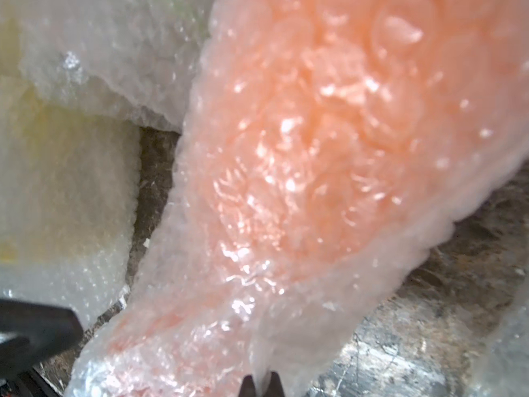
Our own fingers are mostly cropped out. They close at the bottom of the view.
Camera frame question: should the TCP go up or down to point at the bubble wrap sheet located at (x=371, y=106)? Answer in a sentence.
Seen from the hand camera, aiming at the bubble wrap sheet located at (x=371, y=106) calls for a shift up.
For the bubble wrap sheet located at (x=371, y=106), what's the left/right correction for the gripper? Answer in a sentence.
The lateral move that lines the hand up with the bubble wrap sheet located at (x=371, y=106) is 2.3 cm right.
